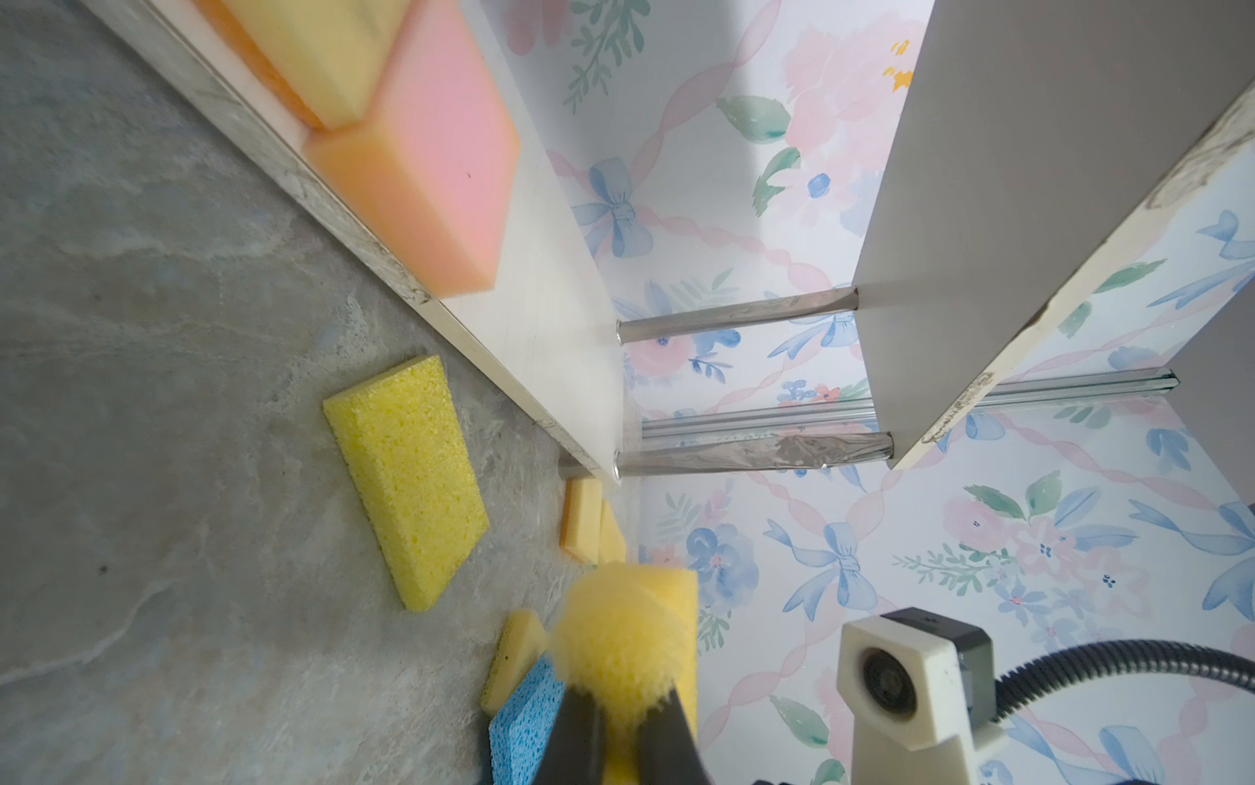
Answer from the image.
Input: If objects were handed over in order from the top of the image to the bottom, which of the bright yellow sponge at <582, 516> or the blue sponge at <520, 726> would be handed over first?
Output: The bright yellow sponge.
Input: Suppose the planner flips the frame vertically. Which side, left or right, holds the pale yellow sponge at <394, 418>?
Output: Left.
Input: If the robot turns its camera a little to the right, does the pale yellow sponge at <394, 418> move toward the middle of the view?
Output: No.
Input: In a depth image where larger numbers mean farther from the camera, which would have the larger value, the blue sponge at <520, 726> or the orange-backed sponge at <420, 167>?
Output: The blue sponge.
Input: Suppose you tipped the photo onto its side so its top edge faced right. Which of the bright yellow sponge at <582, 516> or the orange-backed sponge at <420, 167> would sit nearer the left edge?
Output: The bright yellow sponge.
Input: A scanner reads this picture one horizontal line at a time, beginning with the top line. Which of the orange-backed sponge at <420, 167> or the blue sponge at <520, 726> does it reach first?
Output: The orange-backed sponge.
